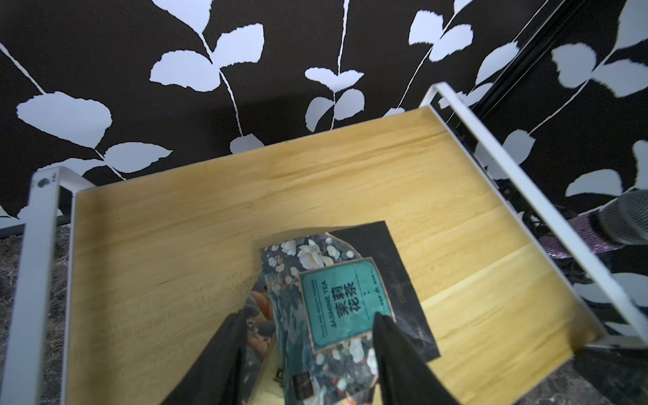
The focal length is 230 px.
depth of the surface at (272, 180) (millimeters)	166
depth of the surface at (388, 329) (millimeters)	82
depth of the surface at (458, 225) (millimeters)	166
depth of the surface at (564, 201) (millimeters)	542
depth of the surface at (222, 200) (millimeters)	155
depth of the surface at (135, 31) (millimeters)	273
